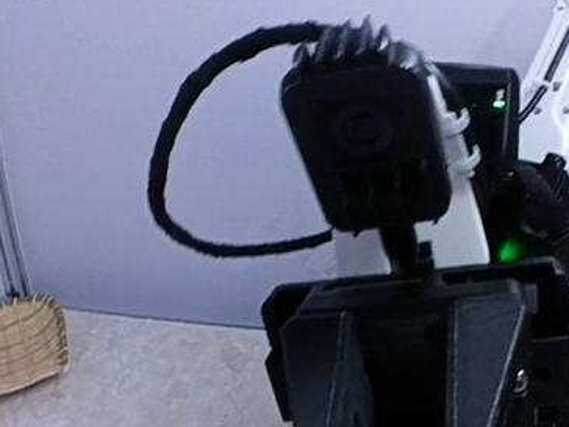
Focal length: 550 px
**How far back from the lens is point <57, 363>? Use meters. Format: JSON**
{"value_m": 0.568}

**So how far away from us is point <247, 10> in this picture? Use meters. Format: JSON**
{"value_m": 0.636}

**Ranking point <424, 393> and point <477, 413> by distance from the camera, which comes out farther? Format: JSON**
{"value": "point <424, 393>"}

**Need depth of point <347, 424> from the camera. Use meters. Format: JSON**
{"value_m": 0.133}

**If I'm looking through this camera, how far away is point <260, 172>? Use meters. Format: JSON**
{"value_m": 0.699}

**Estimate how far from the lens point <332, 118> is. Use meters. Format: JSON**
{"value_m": 0.128}

